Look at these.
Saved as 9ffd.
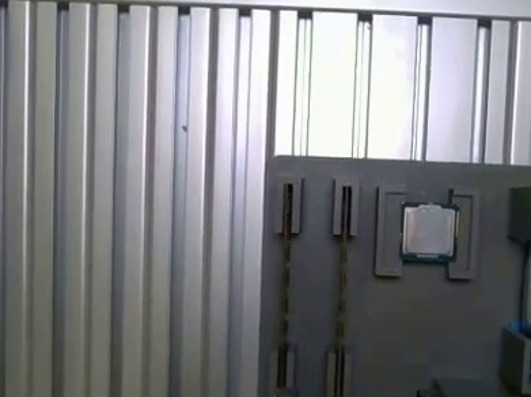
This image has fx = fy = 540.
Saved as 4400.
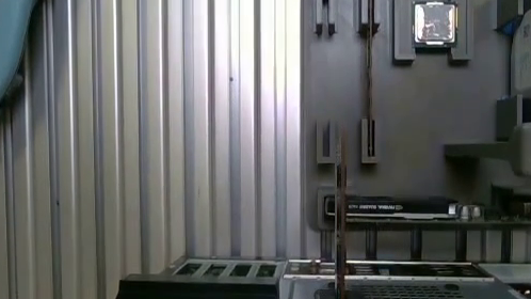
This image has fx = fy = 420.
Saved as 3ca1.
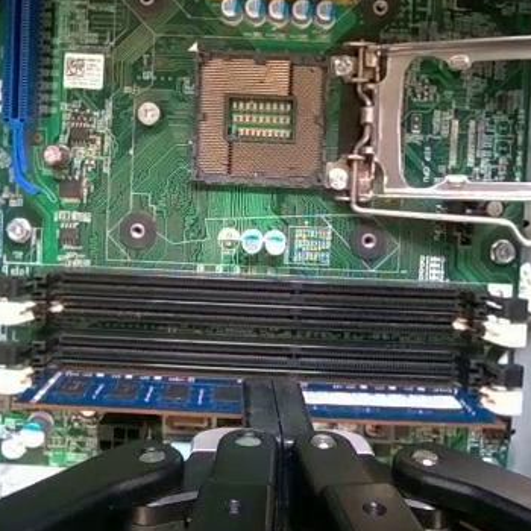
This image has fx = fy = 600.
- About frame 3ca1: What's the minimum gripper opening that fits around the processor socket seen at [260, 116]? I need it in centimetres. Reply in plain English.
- Approximately 4.0 cm.
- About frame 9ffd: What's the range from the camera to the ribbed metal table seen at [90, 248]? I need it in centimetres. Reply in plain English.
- I'd say 35.7 cm.
